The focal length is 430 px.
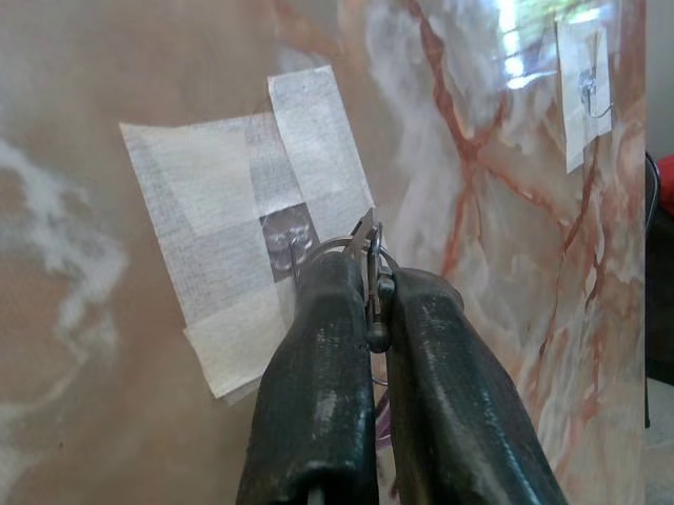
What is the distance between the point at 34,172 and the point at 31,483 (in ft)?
0.25

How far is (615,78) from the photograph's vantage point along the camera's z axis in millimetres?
350

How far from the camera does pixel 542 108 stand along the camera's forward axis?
269 mm

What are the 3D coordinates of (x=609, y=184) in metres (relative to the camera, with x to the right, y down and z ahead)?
(0.236, -0.060, 0.371)

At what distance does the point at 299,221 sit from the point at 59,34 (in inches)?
3.31

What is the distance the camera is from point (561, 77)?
0.927 ft

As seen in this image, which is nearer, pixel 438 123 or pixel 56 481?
pixel 56 481

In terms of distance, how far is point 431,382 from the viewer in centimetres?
6.0

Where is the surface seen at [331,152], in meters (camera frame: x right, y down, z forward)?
(-0.003, -0.037, 0.158)

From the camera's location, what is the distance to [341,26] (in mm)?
155

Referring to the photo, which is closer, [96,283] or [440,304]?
[440,304]

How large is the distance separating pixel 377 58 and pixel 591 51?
0.764ft

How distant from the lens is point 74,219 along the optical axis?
0.11 m

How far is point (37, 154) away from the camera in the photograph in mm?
100

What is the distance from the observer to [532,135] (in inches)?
10.37

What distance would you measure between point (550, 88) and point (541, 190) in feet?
0.21
